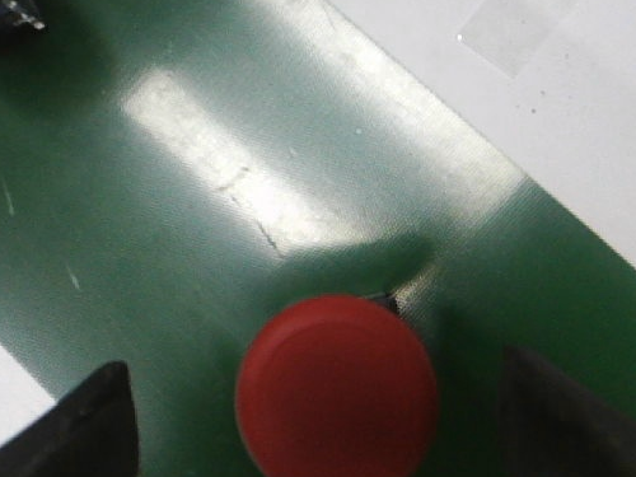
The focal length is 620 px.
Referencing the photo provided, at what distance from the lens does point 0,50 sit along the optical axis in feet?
0.61

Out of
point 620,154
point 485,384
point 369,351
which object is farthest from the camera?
point 620,154

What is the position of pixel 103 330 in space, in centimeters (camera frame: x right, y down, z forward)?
(-6.3, 2.7, 18.3)

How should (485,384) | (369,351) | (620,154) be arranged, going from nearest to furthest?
1. (369,351)
2. (485,384)
3. (620,154)

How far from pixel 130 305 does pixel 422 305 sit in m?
0.09

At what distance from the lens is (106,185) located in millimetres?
184

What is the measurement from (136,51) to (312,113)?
5.5 centimetres

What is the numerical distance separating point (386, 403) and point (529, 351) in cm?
2.8

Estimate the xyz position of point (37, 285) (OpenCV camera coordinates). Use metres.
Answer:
(-0.082, 0.014, 0.184)

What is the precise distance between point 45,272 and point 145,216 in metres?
0.03

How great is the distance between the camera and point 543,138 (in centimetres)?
25.9

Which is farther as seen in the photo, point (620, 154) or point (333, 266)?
point (620, 154)

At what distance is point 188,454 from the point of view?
181 millimetres

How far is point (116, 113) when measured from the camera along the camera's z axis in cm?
18.5

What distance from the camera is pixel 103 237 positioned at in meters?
0.18

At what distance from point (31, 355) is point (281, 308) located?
75 millimetres

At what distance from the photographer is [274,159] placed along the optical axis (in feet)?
0.60

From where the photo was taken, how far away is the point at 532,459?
0.10 meters

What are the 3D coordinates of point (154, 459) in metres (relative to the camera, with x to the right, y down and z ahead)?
(-0.047, 0.064, 0.182)

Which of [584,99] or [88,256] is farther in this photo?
[584,99]

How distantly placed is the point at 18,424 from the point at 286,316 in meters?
0.19

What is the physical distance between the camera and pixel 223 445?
0.594 ft

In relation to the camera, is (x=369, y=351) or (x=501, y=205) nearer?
(x=369, y=351)
